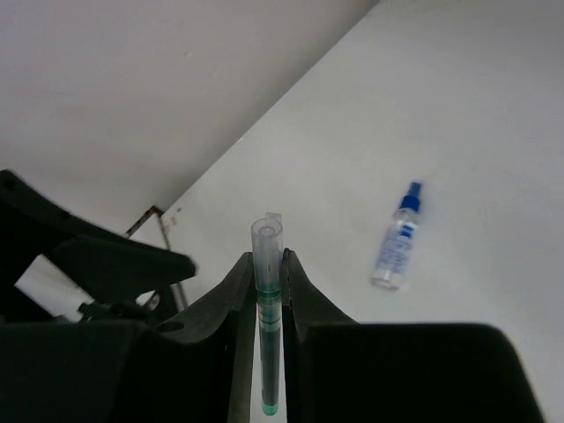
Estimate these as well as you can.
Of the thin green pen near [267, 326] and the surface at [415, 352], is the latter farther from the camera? no
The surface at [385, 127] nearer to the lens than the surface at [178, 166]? yes
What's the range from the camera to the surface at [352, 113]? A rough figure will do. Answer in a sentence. The distance between the camera and the surface at [352, 113] comes out to 546 millimeters.
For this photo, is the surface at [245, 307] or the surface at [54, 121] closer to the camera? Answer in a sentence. Comparing the surface at [245, 307] with the surface at [54, 121], the nearer to the camera is the surface at [245, 307].
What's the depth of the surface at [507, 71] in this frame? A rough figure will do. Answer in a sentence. By my estimate, the surface at [507, 71] is 429 millimeters from the camera.
